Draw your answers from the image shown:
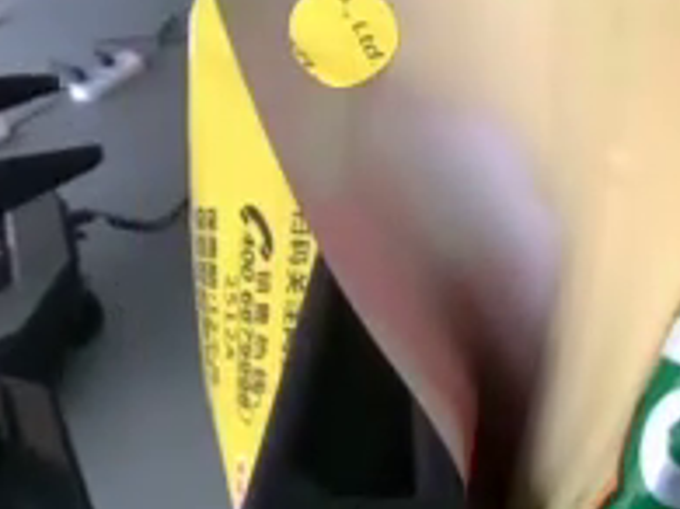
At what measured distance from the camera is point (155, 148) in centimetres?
232.7

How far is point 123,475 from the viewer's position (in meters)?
1.72

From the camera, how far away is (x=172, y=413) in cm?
180.0

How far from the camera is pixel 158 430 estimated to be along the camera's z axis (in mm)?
1783

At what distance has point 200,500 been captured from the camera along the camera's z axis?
1661 millimetres
